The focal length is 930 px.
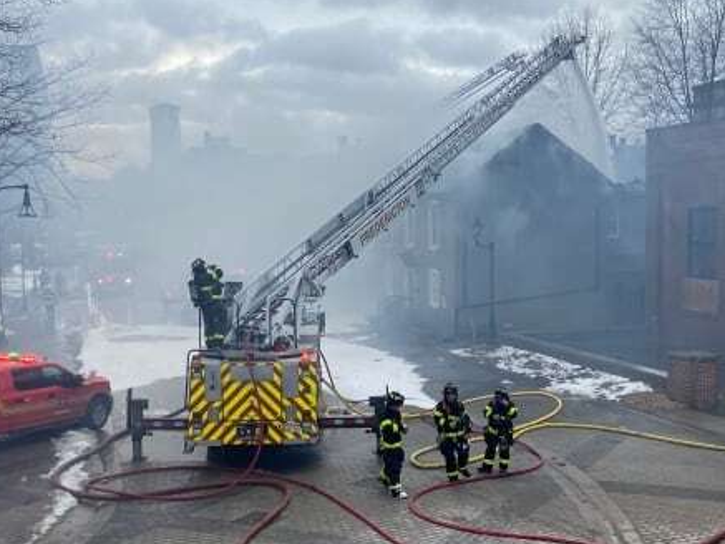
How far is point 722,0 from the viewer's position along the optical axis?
137 ft

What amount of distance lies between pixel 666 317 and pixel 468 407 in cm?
1160

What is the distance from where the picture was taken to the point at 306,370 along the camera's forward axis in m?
15.3

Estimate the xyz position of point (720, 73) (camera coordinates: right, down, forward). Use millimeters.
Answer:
(17394, -9610, 45218)

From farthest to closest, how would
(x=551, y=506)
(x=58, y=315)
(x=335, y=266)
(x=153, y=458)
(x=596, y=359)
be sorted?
(x=58, y=315) → (x=596, y=359) → (x=335, y=266) → (x=153, y=458) → (x=551, y=506)

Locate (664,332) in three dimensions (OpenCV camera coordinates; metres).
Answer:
(9.84, 1.98, 30.10)

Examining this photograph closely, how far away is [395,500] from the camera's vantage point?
43.6ft

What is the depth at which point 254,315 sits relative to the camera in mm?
18093

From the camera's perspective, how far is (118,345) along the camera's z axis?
1329 inches

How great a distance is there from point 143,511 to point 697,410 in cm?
1253

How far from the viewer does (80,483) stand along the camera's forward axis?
1464 centimetres

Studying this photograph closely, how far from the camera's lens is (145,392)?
77.9ft

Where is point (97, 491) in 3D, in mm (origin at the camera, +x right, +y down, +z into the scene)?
(-4009, 3321, 13874)

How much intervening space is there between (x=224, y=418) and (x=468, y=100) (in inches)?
1407

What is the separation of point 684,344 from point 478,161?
11678mm

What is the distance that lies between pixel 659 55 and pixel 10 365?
35759mm

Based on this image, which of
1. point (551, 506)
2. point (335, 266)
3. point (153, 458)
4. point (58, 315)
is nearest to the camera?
point (551, 506)

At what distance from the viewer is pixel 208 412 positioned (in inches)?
588

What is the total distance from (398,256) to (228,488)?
29.5 m

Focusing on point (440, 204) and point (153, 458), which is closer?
point (153, 458)

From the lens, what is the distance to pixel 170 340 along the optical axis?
3510cm

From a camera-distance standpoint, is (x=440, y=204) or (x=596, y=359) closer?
(x=596, y=359)

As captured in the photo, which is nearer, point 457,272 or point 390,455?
point 390,455
